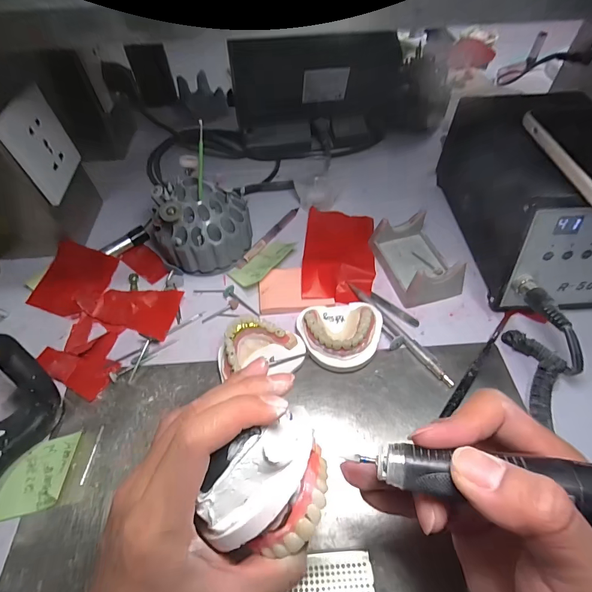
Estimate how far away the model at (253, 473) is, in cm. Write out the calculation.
Edge pixels: (289, 408), (289, 555)
Real size: about 6.9 cm
Size in the image = 555 - 408 = 147 px
Focal length: about 340 px
Distance from the camera = focal length * real size / size in the image = 340 * 6.9 / 147 = 16.0 cm
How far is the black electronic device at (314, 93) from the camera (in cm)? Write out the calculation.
Edge pixels: (229, 64), (402, 64)
Real size: about 24.1 cm
Size in the image = 402 - 229 = 173 px
Distance from the camera = focal length * real size / size in the image = 340 * 24.1 / 173 = 47.4 cm
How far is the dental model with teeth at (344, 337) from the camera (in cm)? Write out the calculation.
Edge pixels: (296, 326), (382, 326)
Real size: about 7.9 cm
Size in the image = 382 - 296 = 86 px
Distance from the camera = focal length * real size / size in the image = 340 * 7.9 / 86 = 31.2 cm
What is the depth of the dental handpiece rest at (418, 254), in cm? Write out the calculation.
Edge pixels: (385, 219), (432, 303)
Real size: about 10.3 cm
Size in the image = sqrt((432 - 385)^2 + (303 - 219)^2) = 96 px
Distance from the camera = focal length * real size / size in the image = 340 * 10.3 / 96 = 36.5 cm
